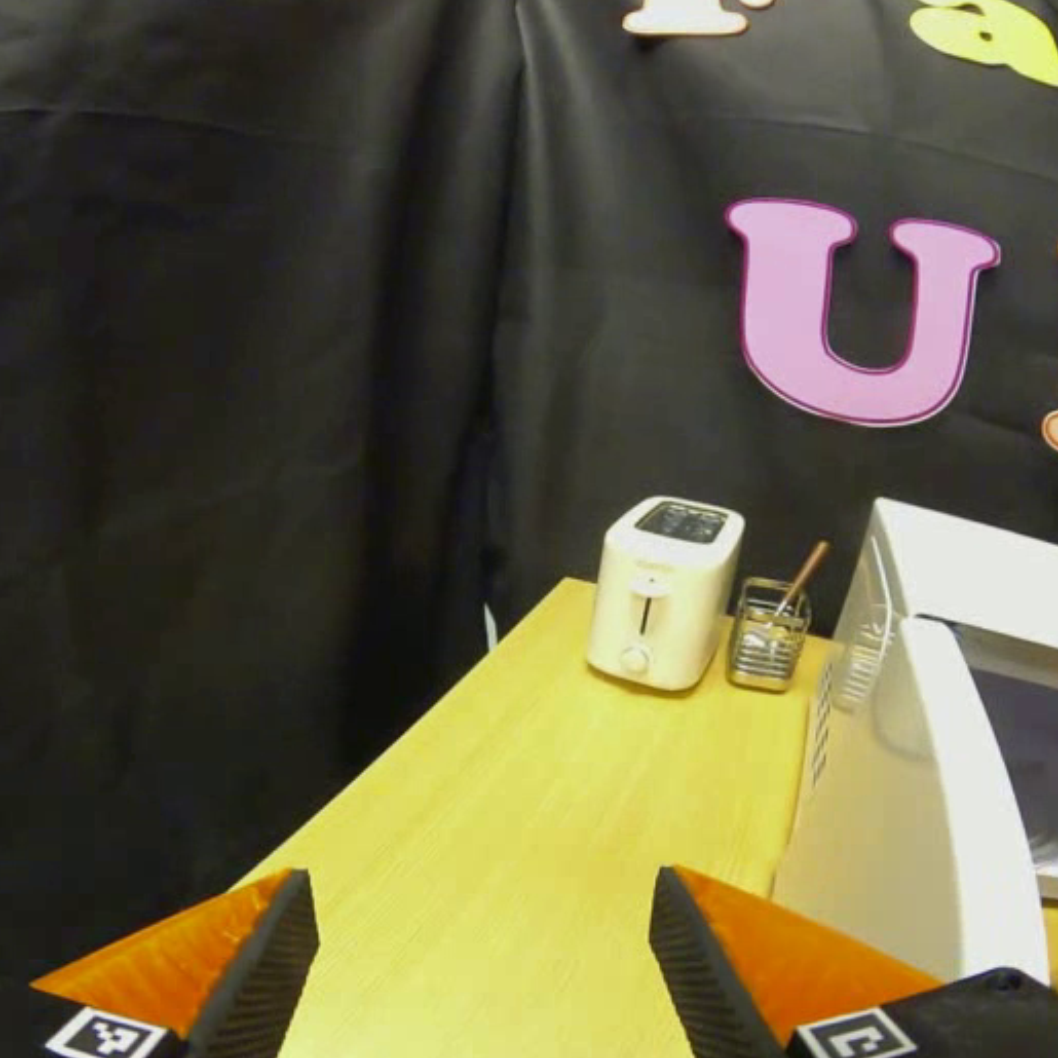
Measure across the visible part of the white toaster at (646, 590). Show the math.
Physical size ≈ 12.3 cm
Opposite edges: (597, 580), (724, 606)
Size in the image = √((724 - 597)² + (606 - 580)²) = 130 px
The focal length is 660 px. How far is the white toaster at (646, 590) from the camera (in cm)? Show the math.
Distance = focal length · physical size / size in the image = 660 · 12.3 / 130 = 62.4 cm
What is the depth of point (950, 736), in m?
0.21
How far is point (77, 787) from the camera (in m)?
0.43
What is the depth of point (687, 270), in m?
0.69
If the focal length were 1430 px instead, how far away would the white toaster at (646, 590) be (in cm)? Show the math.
Distance = focal length · physical size / size in the image = 1430 · 12.3 / 130 = 135.3 cm
